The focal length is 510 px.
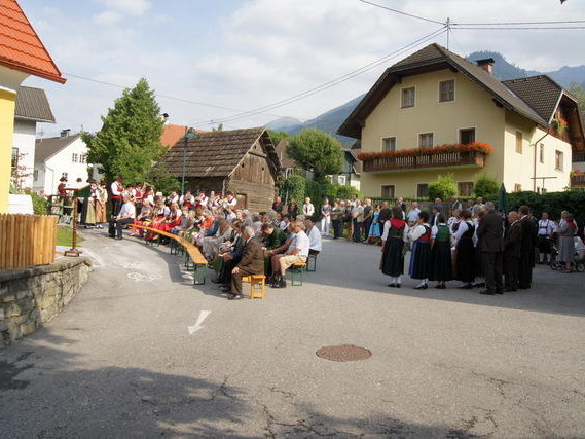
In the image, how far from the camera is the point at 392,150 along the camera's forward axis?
34.2 meters

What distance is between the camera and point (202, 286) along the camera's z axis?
11.9 m

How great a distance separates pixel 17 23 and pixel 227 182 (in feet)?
73.6

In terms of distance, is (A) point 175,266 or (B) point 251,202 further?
(B) point 251,202

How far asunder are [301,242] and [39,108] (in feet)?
113

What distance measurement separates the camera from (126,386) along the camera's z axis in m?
5.53

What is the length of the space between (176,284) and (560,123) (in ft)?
105

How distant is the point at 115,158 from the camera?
1435 inches

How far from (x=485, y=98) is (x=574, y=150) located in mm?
14559

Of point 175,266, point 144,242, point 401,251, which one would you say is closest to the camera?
point 401,251

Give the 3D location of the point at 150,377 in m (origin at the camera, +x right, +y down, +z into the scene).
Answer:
(-1.60, 1.79, 5.77)

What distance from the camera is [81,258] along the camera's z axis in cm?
1084

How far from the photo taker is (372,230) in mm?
22037

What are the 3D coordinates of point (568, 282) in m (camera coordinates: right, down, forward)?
(7.26, 1.65, 13.16)

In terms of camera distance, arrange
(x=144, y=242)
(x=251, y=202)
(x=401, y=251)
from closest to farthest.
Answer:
(x=401, y=251) → (x=144, y=242) → (x=251, y=202)

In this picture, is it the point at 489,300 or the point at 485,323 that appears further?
the point at 489,300

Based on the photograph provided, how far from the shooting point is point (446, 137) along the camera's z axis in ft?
105

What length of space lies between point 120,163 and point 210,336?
2662 cm

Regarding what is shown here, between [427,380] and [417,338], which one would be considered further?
[417,338]

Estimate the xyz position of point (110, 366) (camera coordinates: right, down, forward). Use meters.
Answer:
(-2.22, 1.79, 6.24)

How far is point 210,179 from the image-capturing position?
3382 cm

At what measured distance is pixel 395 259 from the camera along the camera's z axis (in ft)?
39.1

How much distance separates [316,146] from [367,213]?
36.6 m
